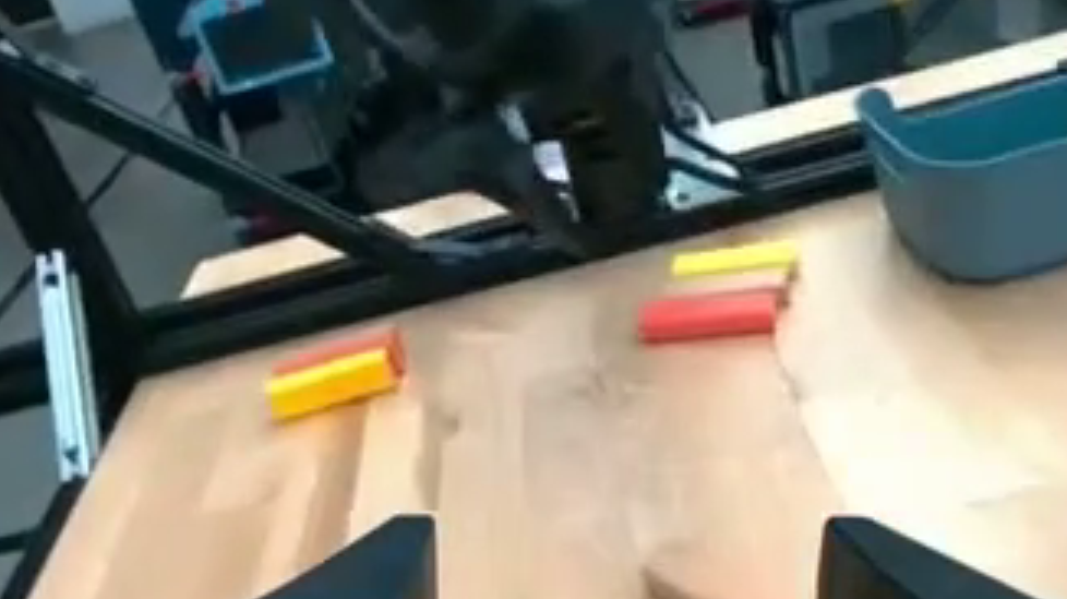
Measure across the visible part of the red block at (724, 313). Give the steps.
Actual span ≈ 7.9 cm
Endpoints: (638, 321), (778, 309)
Span in the image = √((778 − 638)² + (321 − 309)²) = 141 px
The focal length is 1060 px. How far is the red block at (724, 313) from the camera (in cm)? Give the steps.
Distance = focal length × actual span ÷ span in the image = 1060 × 7.9 ÷ 141 = 59.4 cm
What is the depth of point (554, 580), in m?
0.465
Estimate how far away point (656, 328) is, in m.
0.603
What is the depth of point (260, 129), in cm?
275.9
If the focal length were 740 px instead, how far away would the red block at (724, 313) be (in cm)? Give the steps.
Distance = focal length × actual span ÷ span in the image = 740 × 7.9 ÷ 141 = 41.5 cm
